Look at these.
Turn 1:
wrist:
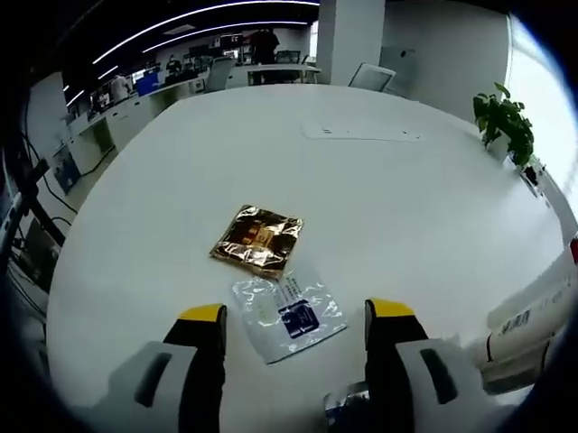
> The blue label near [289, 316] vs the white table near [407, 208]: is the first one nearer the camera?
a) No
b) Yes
b) Yes
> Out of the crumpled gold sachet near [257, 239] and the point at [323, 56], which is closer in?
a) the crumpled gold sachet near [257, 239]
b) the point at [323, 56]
a) the crumpled gold sachet near [257, 239]
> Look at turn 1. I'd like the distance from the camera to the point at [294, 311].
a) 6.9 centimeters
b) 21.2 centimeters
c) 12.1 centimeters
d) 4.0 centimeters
c) 12.1 centimeters
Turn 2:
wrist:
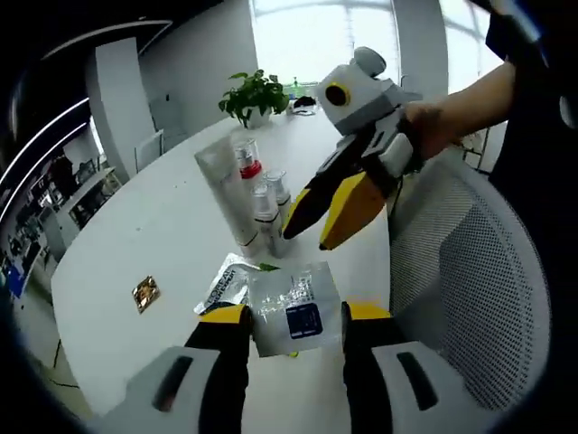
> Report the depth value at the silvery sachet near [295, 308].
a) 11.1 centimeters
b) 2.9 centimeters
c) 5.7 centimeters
a) 11.1 centimeters
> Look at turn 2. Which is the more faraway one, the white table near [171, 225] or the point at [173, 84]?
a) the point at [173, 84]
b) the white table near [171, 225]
a) the point at [173, 84]
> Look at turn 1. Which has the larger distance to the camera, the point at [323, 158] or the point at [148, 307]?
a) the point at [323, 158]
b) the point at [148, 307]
a) the point at [323, 158]
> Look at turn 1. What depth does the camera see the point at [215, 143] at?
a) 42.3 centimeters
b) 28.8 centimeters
b) 28.8 centimeters
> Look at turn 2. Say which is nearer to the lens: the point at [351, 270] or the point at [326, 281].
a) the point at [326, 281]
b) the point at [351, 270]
a) the point at [326, 281]
